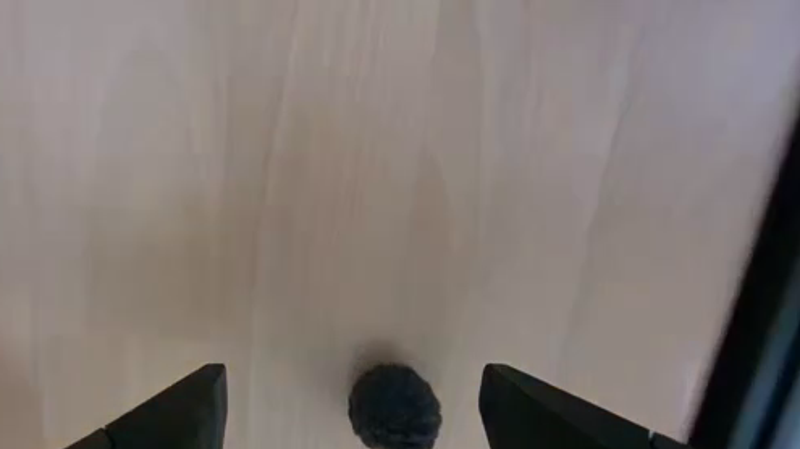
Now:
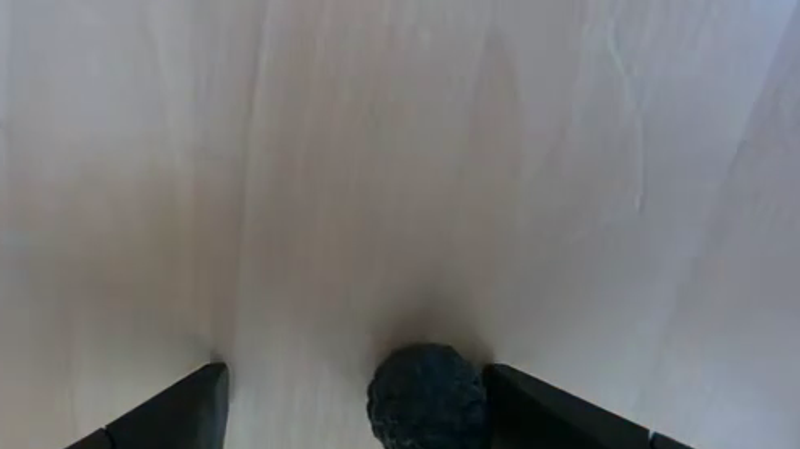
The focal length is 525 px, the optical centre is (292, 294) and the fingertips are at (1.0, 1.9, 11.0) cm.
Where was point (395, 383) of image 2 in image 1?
[368, 392]
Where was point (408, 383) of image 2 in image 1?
[376, 392]
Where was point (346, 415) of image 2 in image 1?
[333, 421]
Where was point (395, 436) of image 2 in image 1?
[369, 429]
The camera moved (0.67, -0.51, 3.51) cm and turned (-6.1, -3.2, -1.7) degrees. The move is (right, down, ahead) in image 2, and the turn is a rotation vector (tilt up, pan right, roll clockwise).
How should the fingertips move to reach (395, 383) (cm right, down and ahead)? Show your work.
In image 1: (368, 392)
Lens distortion: small
With the camera's turn undone = (368, 392) rotated by (6.1, 3.2, 1.7) degrees = (395, 338)
Shift in y = 338 − 383 = -45 px
Pixels from centre = 338 − 294 = 44 px
Depth = (focal length × move down − pixels from centre × move ahead) ÷ shift = (525 × (-0.51) − 44 × 3.51) ÷ (-45) = (-267.75 − 154.44) ÷ (-45) = -422.19 ÷ (-45) = 9.4 cm
Right of the camera = (x − centre x) × depth ÷ focal length = (395 − 292) × 9.4 ÷ 525 = 1.8 cm
Down from the camera = (y − centre y) × depth ÷ focal length = (383 − 294) × 9.4 ÷ 525 = 1.6 cm
From the fingertips = (right, down, depth) − fingertips = (1.8, 1.6, 9.4) − (1.0, 1.9, 11.0) = (0.8, -0.3, -1.6) cm
Between the fingers? yes
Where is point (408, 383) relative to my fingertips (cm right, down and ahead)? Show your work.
In image 1: (376, 392)
Lens distortion: small
With the camera's turn undone = (376, 392) rotated by (6.1, 3.2, 1.7) degrees = (403, 339)
Shift in y = 339 − 383 = -44 px
Pixels from centre = 339 − 294 = 45 px
Depth = (focal length × move down − pixels from centre × move ahead) ÷ shift = (525 × (-0.51) − 45 × 3.51) ÷ (-44) = (-267.75 − 157.95) ÷ (-44) = -425.7 ÷ (-44) = 9.7 cm
Right of the camera = (x − centre x) × depth ÷ focal length = (408 − 292) × 9.7 ÷ 525 = 2.1 cm
Down from the camera = (y − centre y) × depth ÷ focal length = (383 − 294) × 9.7 ÷ 525 = 1.6 cm
From the fingertips = (right, down, depth) − fingertips = (2.1, 1.6, 9.7) − (1.0, 1.9, 11.0) = (1.1, -0.3, -1.3) cm
Between the fingers? yes
